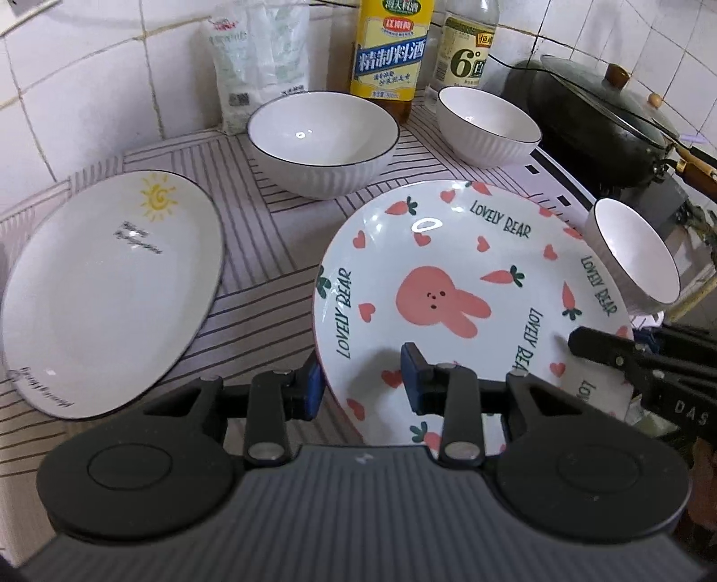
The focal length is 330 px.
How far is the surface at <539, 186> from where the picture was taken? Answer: Approximately 346mm.
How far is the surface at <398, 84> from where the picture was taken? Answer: Approximately 323mm.
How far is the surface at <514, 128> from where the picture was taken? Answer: Approximately 339mm.
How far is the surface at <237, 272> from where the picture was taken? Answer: Approximately 231mm.
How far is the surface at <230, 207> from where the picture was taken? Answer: Approximately 264mm.
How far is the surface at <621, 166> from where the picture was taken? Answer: Approximately 358mm.
